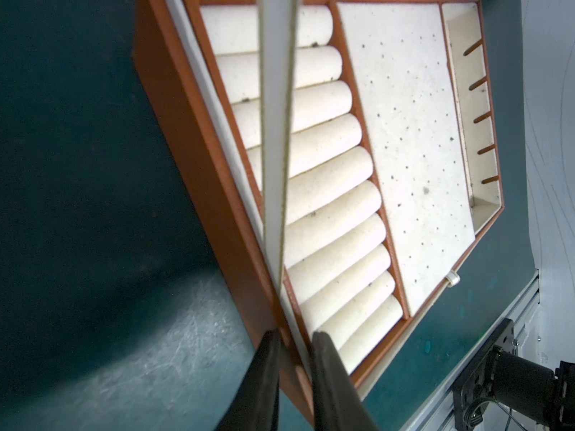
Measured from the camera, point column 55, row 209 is 3.9 in away.
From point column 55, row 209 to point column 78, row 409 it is 3.1 in.
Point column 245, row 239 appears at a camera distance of 3.2 in.
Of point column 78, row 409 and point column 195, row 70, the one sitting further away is point column 78, row 409.
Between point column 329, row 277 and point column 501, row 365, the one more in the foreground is point column 329, row 277.
